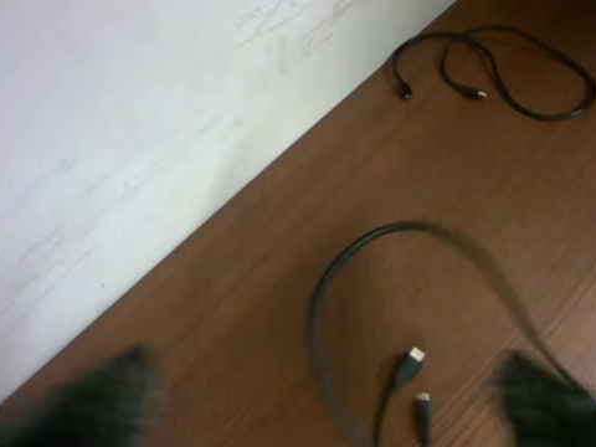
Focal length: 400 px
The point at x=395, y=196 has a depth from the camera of 526 mm.
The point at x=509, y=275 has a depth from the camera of 437 mm.
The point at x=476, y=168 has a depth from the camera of 513 mm.
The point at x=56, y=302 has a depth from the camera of 510 mm.
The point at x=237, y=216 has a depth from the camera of 582 mm.
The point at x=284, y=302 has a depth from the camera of 499 mm.
